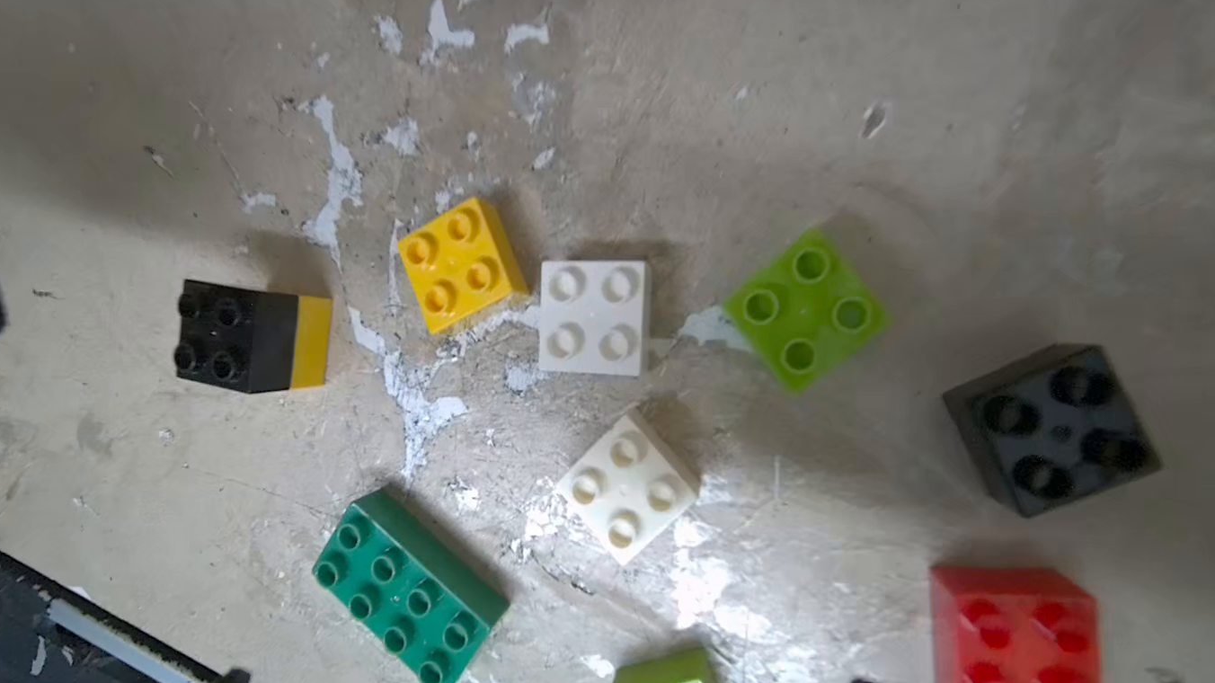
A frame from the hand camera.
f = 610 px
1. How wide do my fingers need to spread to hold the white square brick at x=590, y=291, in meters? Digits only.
0.033
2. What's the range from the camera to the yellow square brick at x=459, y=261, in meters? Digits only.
0.197
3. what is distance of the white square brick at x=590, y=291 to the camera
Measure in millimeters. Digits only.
184
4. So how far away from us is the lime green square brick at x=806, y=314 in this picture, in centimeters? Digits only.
16.7
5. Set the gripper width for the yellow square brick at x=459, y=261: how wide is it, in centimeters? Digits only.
3.5
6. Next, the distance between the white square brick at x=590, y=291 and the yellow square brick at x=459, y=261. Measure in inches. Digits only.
1.8
